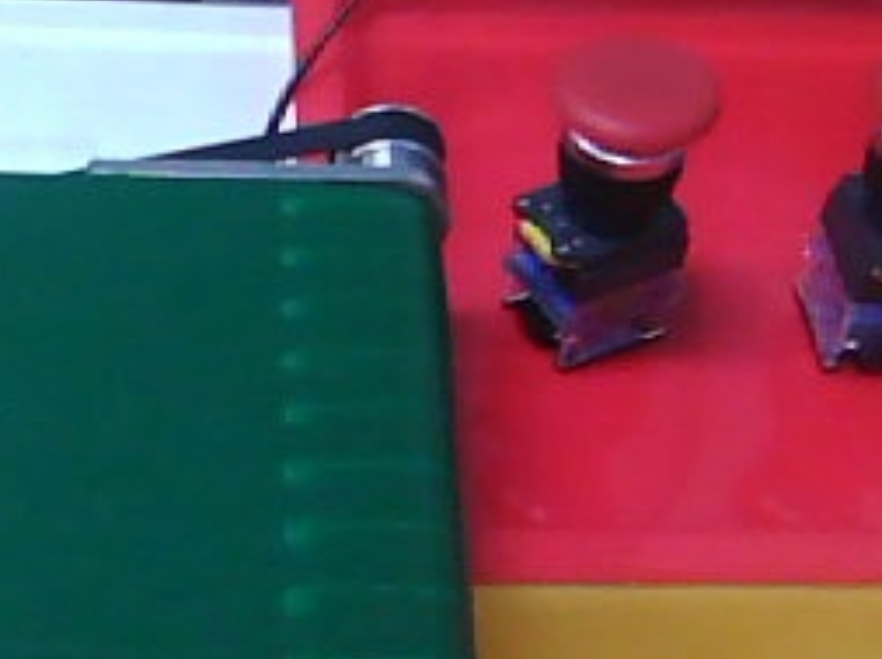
[request] For a two-finger grasp, how wide is the red button at [639, 95]?
(a) 10.5 cm
(b) 3.4 cm
(c) 6.0 cm
[reply] (b)
